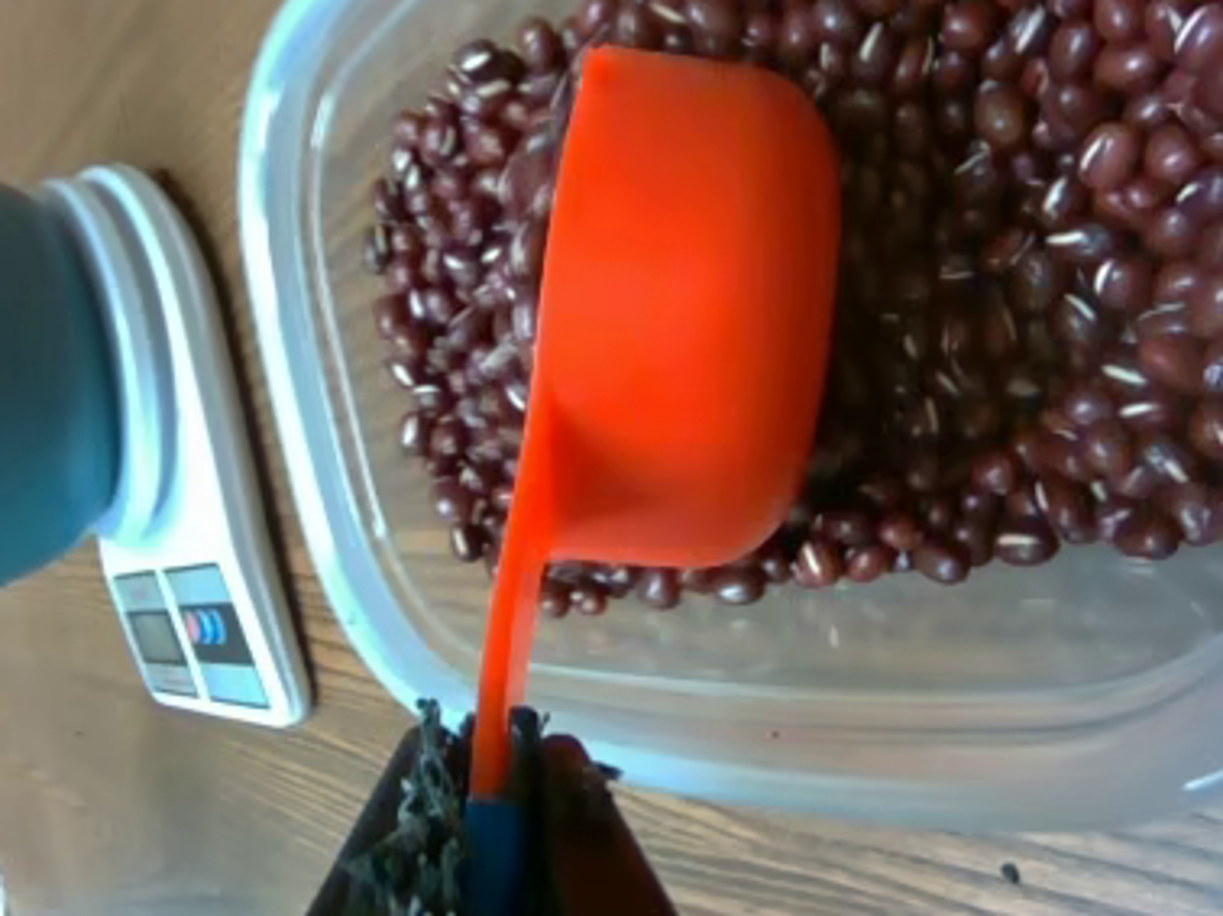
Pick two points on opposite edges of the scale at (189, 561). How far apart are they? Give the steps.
Actual size ≈ 21.4 cm
Edges: (97, 166), (227, 717)
Size in the image = √((227 - 97)² + (717 - 166)²) = 566 px
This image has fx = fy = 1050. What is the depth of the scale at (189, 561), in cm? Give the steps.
Distance from the camera = focal length · actual size / size in the image = 1050 · 21.4 / 566 = 39.7 cm
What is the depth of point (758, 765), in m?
0.106
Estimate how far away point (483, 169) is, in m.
0.165
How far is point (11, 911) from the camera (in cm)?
101.7
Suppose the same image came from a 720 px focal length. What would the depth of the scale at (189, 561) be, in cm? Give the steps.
Distance from the camera = focal length · actual size / size in the image = 720 · 21.4 / 566 = 27.2 cm
